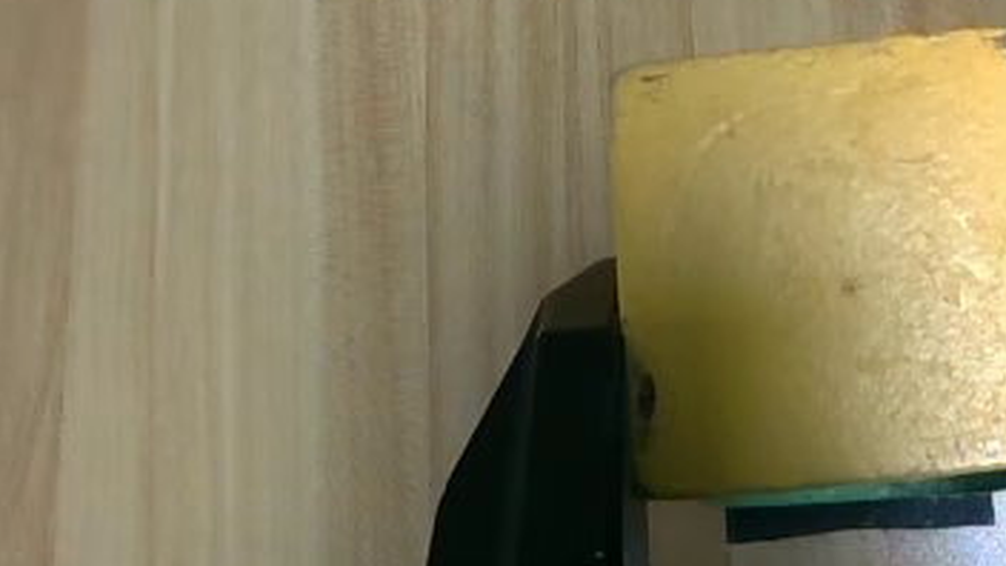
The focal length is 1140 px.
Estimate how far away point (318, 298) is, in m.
0.230
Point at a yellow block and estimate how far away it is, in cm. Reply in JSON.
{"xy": [850, 290], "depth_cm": 10.3}
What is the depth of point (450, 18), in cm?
24.2
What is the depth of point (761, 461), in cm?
10.1
